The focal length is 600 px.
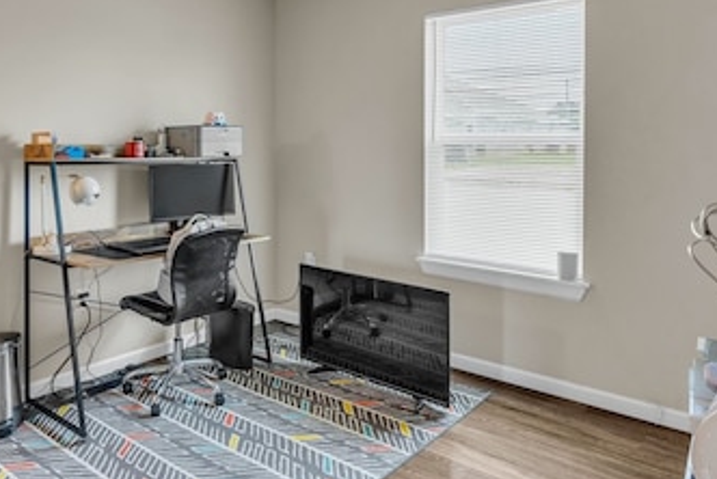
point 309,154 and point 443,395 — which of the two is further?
point 309,154

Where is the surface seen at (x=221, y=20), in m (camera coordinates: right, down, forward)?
(-0.92, -1.46, 3.79)

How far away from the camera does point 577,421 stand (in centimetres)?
314

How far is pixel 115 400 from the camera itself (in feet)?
10.2

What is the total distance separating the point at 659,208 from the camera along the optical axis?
2.99 m

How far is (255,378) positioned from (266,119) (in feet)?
5.97

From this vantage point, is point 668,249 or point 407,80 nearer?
point 668,249

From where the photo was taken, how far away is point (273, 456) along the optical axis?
8.73ft

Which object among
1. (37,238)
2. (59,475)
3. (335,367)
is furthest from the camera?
(335,367)

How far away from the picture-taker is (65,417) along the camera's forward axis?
9.35 feet

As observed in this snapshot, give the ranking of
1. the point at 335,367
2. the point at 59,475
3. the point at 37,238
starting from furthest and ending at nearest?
the point at 335,367, the point at 37,238, the point at 59,475

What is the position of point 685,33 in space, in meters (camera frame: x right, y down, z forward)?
(1.43, -0.93, 2.81)

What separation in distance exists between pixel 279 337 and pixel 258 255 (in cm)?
60

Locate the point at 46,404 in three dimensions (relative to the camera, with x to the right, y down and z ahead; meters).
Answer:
(-1.58, 0.83, 2.97)

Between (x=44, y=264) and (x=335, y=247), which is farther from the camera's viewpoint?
(x=335, y=247)

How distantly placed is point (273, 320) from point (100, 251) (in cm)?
173

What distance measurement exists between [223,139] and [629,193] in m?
2.13

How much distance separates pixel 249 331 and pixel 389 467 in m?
1.21

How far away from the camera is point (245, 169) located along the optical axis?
4096mm

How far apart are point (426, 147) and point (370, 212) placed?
564 mm

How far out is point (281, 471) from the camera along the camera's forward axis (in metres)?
2.55

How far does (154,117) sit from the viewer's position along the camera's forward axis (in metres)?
3.45

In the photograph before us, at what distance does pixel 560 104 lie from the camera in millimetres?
3225
